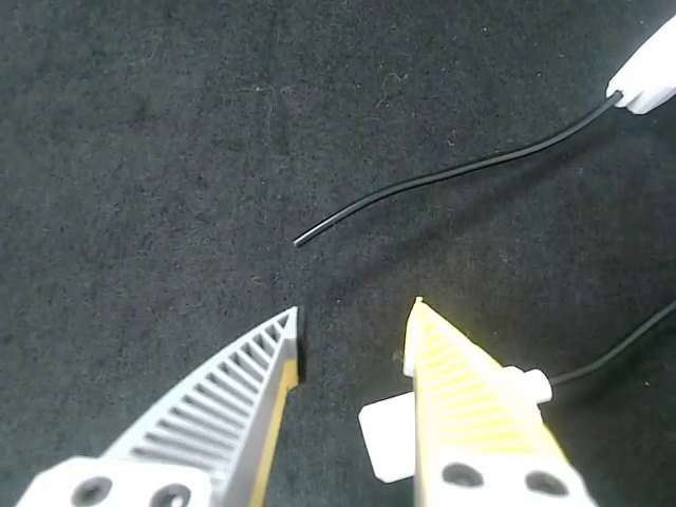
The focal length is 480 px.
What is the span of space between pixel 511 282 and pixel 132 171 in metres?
0.152

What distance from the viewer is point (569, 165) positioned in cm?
17.9

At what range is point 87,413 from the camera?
0.167 m

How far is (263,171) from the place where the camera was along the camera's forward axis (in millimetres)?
190

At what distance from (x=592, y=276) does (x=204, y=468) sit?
0.472 feet

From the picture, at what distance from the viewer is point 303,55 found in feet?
0.672

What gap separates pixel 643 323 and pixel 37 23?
0.280m

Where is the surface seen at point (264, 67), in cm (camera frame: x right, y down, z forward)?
(-2.6, -7.7, 20.5)

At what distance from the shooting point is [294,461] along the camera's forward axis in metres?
0.156

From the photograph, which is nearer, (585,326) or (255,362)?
(255,362)

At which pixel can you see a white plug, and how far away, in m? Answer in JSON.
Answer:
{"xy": [388, 435], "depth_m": 0.129}

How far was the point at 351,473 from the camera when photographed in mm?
153

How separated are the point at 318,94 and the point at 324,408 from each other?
0.122 m

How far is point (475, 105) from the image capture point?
0.622ft

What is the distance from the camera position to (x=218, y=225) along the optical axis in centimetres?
18.4

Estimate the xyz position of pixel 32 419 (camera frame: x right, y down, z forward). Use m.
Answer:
(-0.103, 0.060, 0.169)

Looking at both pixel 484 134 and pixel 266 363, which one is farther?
pixel 484 134

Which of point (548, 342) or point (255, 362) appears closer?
point (255, 362)
